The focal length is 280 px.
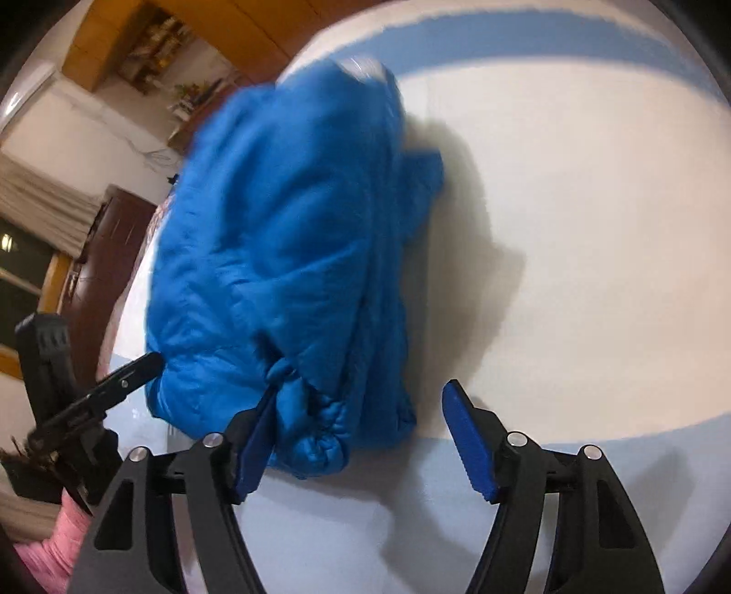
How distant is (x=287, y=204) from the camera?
0.296 ft

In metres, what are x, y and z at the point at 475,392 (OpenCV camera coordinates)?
(0.049, 0.037, 0.113)

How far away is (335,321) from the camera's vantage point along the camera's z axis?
0.094m

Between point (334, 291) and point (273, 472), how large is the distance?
0.443ft

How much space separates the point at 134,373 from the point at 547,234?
0.878ft

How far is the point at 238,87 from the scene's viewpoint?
153.1 centimetres

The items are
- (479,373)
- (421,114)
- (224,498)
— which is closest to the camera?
(224,498)

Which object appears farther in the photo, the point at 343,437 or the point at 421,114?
the point at 421,114

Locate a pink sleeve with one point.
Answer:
(45, 548)

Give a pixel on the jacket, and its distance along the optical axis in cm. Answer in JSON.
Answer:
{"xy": [283, 238], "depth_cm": 8.9}

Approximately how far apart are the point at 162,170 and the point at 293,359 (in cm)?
302.4

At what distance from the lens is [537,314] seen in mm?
105

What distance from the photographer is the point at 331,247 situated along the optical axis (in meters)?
0.092

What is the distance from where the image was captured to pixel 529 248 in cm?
11.3

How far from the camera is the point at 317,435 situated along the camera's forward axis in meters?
0.095

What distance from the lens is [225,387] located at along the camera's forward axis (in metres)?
0.111

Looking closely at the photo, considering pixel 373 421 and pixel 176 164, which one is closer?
pixel 373 421

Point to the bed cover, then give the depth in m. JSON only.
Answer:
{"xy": [570, 229], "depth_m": 0.102}

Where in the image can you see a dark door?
(109,265)

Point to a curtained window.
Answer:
(27, 256)

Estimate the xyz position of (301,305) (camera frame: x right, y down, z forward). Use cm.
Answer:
(-2.0, -0.1, 8.9)

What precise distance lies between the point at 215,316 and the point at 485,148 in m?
0.174
